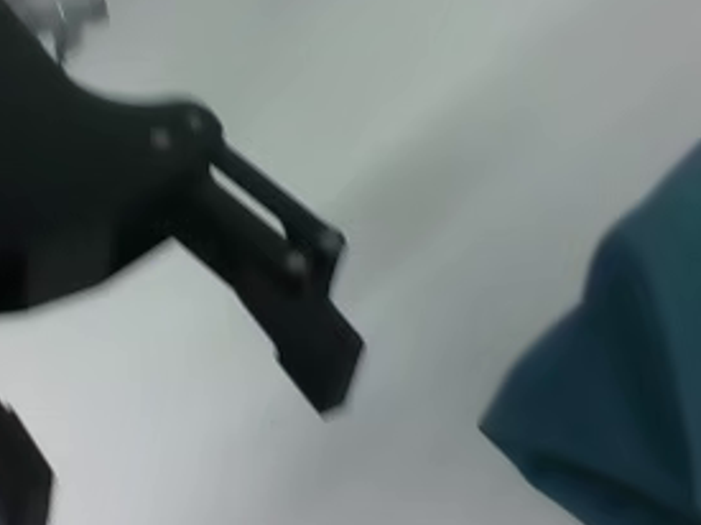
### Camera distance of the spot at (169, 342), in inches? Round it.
It's 20 in away.

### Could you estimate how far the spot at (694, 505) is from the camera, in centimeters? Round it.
34 cm from the camera.

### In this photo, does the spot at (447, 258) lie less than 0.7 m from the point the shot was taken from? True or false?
true

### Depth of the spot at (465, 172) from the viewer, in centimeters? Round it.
About 49 cm.

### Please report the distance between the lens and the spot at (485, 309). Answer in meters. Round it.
Close to 0.44 m.

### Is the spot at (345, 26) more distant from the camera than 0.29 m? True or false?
true

